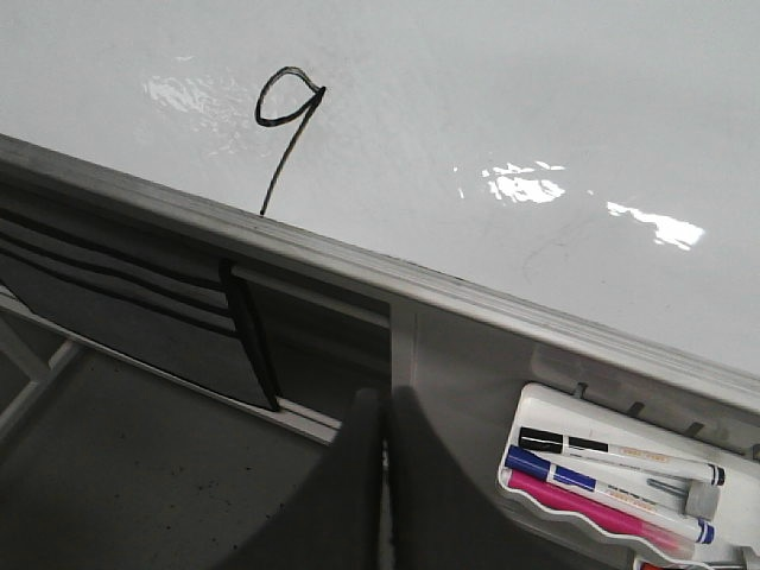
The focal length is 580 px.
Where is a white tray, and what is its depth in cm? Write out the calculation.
Pixel: (540, 398)
Endpoints: (616, 543), (657, 427)
Apparent span = √((657 − 616)² + (543 − 427)²) = 123 px
Real span ≈ 8.9 cm
Depth = focal length × real span / apparent span = 580 × 8.9 / 123 = 42.0 cm
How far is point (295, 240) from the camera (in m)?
0.362
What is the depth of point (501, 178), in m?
0.318
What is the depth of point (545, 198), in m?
0.312
